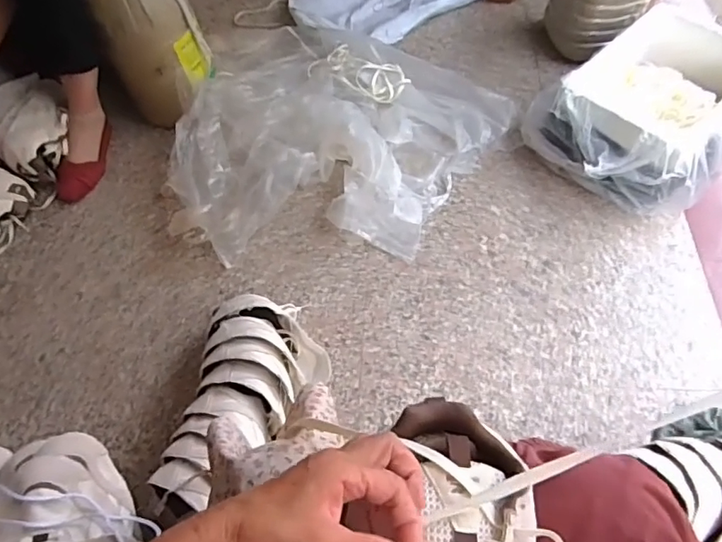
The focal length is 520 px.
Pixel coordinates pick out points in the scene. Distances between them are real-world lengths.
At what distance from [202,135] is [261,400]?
0.623m

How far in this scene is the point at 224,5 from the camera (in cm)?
147.7

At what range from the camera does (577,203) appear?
3.383 ft

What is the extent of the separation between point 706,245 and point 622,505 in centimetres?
79.5

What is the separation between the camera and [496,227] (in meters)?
1.007

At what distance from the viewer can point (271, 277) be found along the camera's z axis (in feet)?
3.206

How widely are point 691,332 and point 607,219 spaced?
0.828 feet

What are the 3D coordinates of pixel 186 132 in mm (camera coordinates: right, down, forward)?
(-363, -287, 1084)

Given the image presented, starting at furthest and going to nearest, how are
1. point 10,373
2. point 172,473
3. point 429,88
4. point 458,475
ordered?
point 429,88
point 10,373
point 172,473
point 458,475

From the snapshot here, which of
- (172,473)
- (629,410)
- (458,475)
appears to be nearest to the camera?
(458,475)

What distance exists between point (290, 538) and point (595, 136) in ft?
2.992

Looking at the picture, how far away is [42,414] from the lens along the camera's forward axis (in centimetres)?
85.9

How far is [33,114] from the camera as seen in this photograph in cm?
103.4

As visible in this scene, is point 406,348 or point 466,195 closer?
point 406,348

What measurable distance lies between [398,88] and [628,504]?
3.240 feet

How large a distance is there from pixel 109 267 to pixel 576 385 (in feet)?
2.844

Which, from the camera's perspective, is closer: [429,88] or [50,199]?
[50,199]

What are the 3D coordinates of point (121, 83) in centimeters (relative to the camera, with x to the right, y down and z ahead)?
(-52.8, -41.2, 115.0)

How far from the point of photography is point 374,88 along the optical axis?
3.818ft

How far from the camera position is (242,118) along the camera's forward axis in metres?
1.148

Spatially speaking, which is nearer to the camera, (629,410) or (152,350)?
(629,410)

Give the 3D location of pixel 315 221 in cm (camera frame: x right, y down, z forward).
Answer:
(-8.9, -9.7, 103.2)

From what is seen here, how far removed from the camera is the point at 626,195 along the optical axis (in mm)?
953
